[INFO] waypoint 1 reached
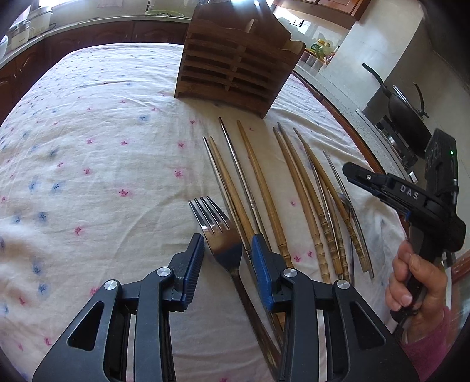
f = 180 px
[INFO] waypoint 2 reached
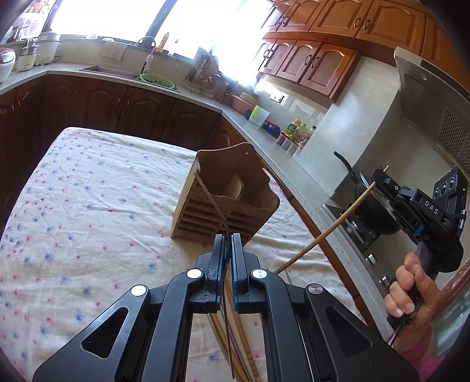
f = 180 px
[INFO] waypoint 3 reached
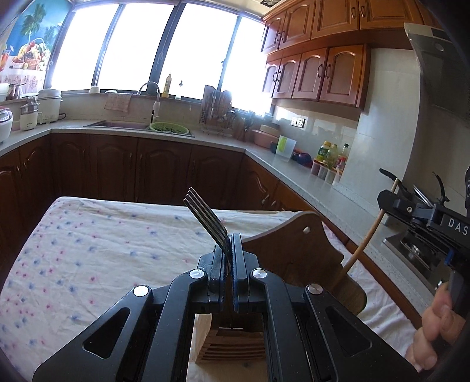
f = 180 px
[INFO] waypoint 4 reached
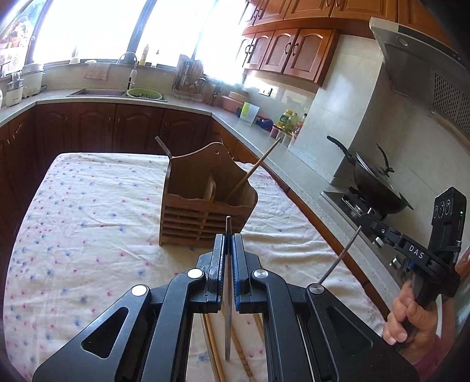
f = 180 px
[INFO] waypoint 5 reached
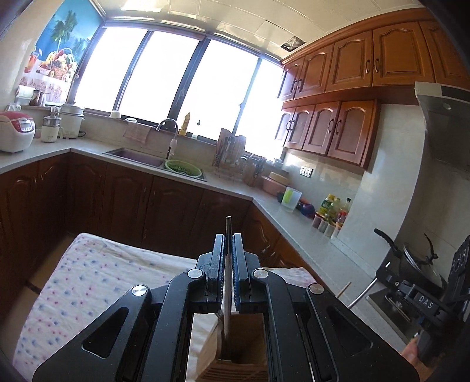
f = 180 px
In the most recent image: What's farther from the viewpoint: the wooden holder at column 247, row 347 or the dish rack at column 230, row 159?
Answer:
The dish rack
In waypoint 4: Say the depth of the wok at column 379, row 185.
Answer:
18.9 in
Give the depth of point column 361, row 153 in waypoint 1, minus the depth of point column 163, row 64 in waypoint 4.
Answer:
-41.0 in
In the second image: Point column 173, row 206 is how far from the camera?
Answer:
14.3 in
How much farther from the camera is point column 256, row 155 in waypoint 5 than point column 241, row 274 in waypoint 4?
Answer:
74.8 in
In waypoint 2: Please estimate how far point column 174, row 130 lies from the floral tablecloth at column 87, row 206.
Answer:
44.9 in
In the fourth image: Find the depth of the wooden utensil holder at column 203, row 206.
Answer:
10.7 in
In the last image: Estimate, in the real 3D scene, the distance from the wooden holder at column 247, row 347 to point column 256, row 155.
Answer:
75.4 in
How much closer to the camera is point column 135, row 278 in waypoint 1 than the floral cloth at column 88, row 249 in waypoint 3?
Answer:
5.4 in
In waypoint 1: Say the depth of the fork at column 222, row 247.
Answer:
4.6 in
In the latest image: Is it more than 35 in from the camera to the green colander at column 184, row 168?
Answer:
Yes
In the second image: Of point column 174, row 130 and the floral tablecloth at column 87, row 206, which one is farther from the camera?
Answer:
Point column 174, row 130
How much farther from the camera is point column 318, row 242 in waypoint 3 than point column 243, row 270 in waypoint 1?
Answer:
0.9 in
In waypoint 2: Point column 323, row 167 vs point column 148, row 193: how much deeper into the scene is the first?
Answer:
21.3 in
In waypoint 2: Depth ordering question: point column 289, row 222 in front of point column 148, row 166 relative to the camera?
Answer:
No
